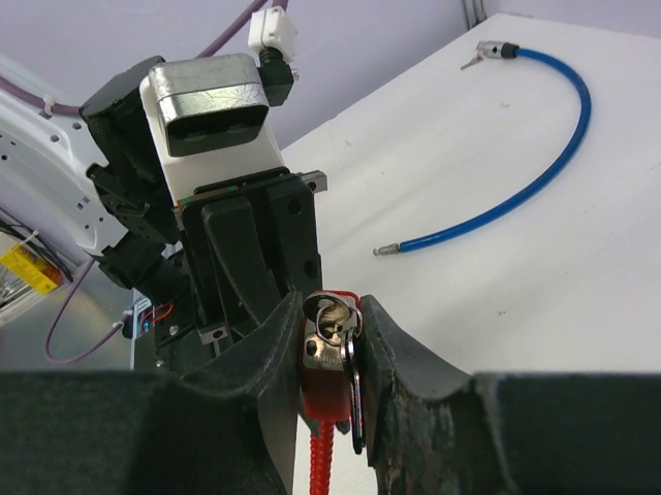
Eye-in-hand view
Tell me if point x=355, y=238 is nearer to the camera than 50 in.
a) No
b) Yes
b
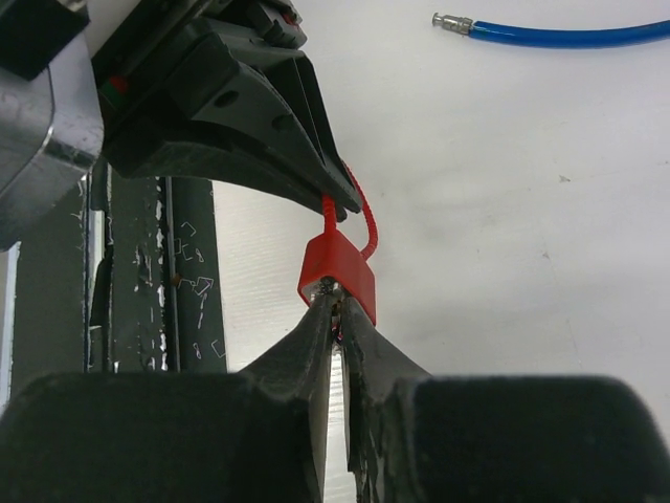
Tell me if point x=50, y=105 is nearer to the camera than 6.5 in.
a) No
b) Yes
b
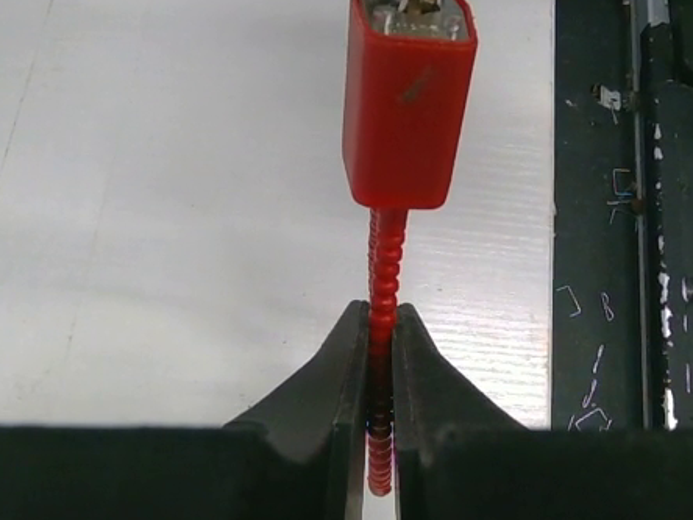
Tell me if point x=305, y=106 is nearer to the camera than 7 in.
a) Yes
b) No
b
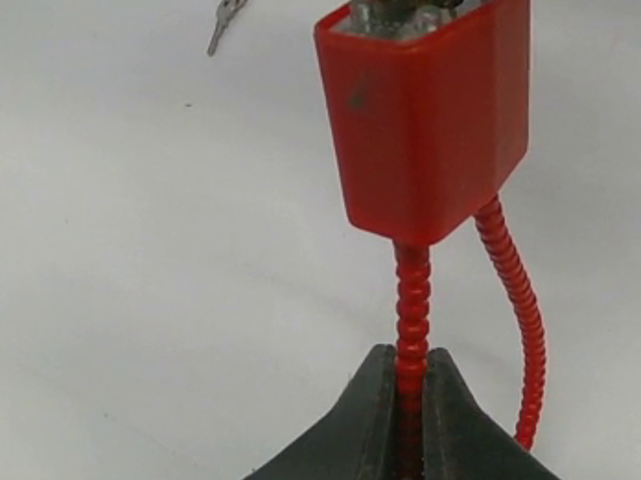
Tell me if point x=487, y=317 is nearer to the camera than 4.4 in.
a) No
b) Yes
a
